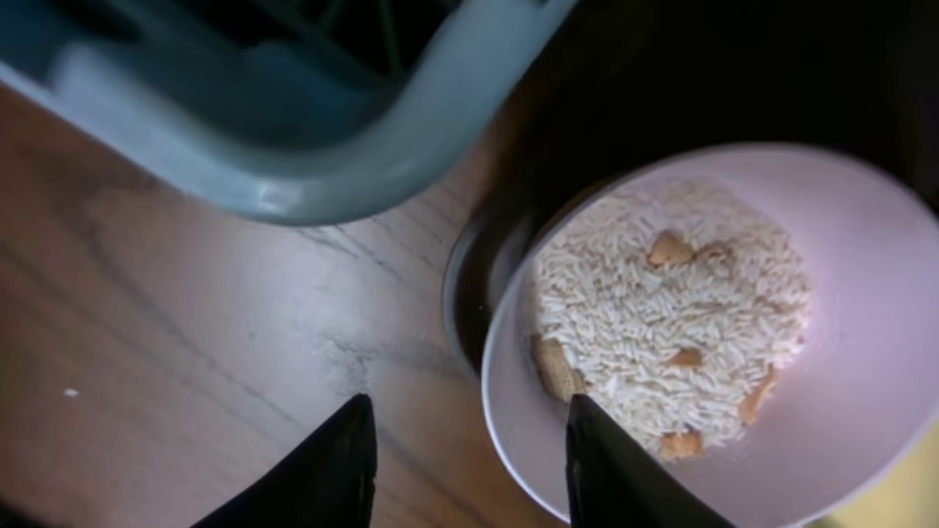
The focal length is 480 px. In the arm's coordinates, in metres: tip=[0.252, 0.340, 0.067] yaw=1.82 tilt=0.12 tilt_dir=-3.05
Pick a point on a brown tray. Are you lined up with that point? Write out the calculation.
Brown tray: pixel (470, 279)
Spot straight below the gripper: (462, 308)
Offset right in the image: about 0.002 m
Offset up in the image: about 0.009 m
Image right, in the arm's axes = (cos(yaw), sin(yaw)) = (cos(1.82), sin(1.82)) = (-0.247, 0.969)
Image up, in the arm's axes = (-sin(yaw), cos(yaw)) = (-0.969, -0.247)
Move = offset right * image right + offset up * image up = 0.002 * (-0.247, 0.969) + 0.009 * (-0.969, -0.247) = (-0.009, 0.000) m
New position = tip + move = (0.252, 0.340) + (-0.009, 0.000) = (0.243, 0.340) m
Distance to move = sqrt((-0.009)^2 + 0.000^2) = 0.009 m
Lined up (within 0.02 m)? 0.009 < 0.02, so yes
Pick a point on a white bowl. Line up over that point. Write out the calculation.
White bowl: pixel (881, 264)
Spot straight below the gripper: (462, 308)
Offset right in the image: about 0.123 m
Offset up in the image: about 0.019 m
Image right, in the arm's axes = (cos(yaw), sin(yaw)) = (cos(1.82), sin(1.82)) = (-0.247, 0.969)
Image up, in the arm's axes = (-sin(yaw), cos(yaw)) = (-0.969, -0.247)
Move = offset right * image right + offset up * image up = 0.123 * (-0.247, 0.969) + 0.019 * (-0.969, -0.247) = (-0.049, 0.114) m
New position = tip + move = (0.252, 0.340) + (-0.049, 0.114) = (0.203, 0.454) m
Distance to move = sqrt((-0.049)^2 + 0.114^2) = 0.124 m
Already lined up (within 0.02 m)? 0.124 >= 0.02, so no
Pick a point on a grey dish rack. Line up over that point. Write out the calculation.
Grey dish rack: pixel (294, 132)
Spot straight below the gripper: (462, 308)
Offset right in the image: about -0.023 m
Offset up in the image: about 0.060 m
Image right, in the arm's axes = (cos(yaw), sin(yaw)) = (cos(1.82), sin(1.82)) = (-0.247, 0.969)
Image up, in the arm's axes = (-sin(yaw), cos(yaw)) = (-0.969, -0.247)
Move = offset right * image right + offset up * image up = -0.023 * (-0.247, 0.969) + 0.060 * (-0.969, -0.247) = (-0.052, -0.037) m
New position = tip + move = (0.252, 0.340) + (-0.052, -0.037) = (0.200, 0.303) m
Distance to move = sqrt((-0.052)^2 + (-0.037)^2) = 0.064 m
Already lined up (within 0.02 m)? 0.064 >= 0.02, so no
